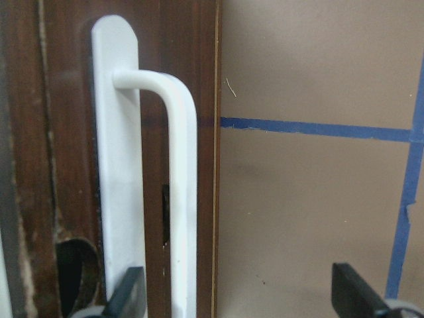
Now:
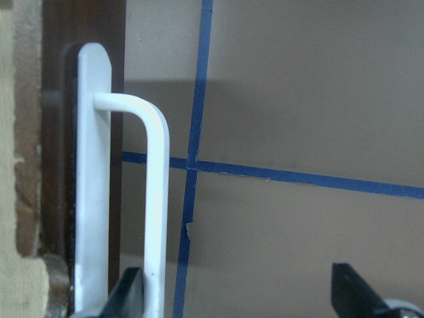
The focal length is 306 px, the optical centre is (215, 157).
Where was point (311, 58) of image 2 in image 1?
out of view
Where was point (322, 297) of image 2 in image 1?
out of view
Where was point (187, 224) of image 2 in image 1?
[408, 207]
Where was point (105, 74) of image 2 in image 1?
moved
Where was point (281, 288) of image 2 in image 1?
out of view
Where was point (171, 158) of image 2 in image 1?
[388, 129]
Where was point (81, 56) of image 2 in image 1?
moved
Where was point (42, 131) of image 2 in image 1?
moved
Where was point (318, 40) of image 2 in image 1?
out of view
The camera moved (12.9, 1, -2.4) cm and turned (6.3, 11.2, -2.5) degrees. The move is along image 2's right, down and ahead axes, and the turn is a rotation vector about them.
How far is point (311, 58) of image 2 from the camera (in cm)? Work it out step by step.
In image 1: out of view, so can't triangulate
Depth by eye ≈ 26.7 cm
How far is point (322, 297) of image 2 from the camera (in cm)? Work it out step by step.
In image 1: out of view, so can't triangulate
Depth by eye ≈ 27.7 cm
